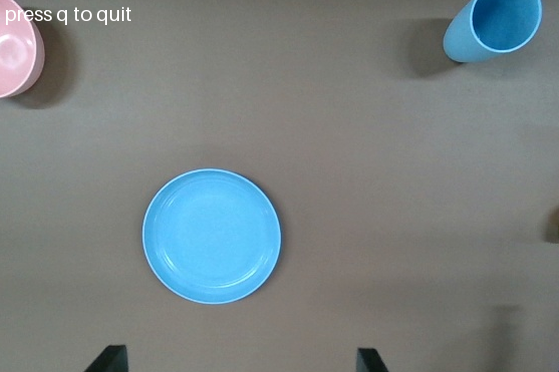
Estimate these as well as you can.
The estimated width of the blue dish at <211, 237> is 201 mm.
